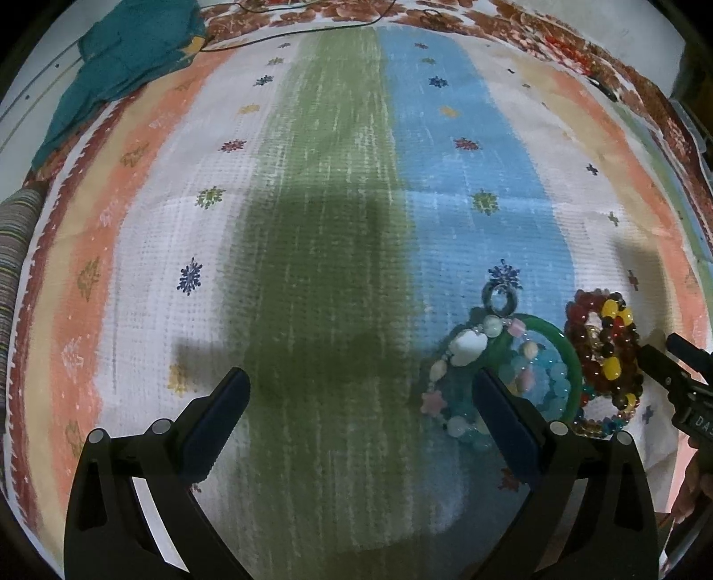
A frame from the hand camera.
pixel x=420, y=508 or the striped cloth at x=338, y=178 nearer camera: Pixel x=420, y=508
distance from camera to pixel x=529, y=99: 22.5cm
pixel x=213, y=302 depth (from camera): 13.7cm
nearer of pixel x=369, y=133 and pixel x=412, y=297: Pixel x=412, y=297
dist the striped cloth at x=338, y=178 to pixel x=427, y=314: 10.5cm
